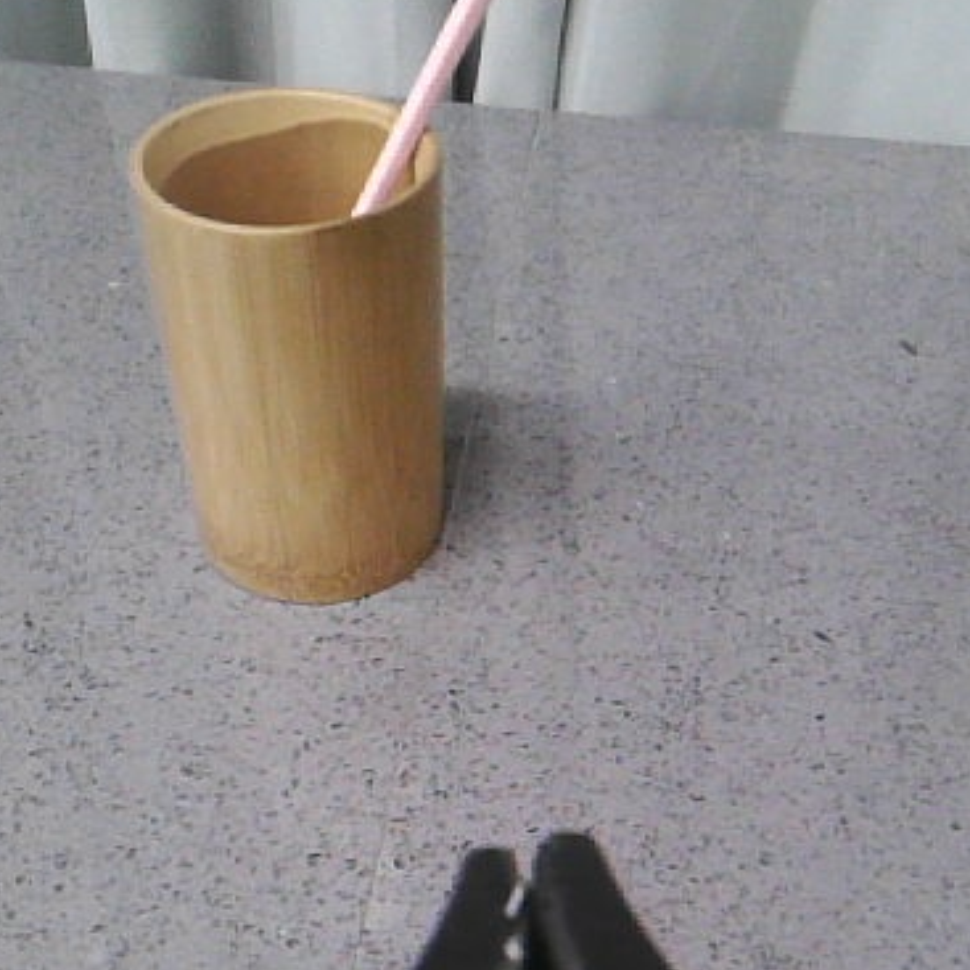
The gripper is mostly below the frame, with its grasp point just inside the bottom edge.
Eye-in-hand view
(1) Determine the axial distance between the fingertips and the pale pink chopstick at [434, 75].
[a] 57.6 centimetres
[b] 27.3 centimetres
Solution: b
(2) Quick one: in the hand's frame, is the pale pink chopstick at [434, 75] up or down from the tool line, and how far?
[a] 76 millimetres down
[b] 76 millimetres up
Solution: b
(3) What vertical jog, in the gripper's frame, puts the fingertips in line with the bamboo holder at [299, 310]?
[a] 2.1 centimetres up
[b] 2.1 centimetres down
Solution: a
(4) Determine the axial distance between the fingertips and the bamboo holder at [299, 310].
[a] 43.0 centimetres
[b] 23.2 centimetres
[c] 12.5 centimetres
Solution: b
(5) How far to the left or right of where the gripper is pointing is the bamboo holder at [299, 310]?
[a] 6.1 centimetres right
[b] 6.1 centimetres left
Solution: b
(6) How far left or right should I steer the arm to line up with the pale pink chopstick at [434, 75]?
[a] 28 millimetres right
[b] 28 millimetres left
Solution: b
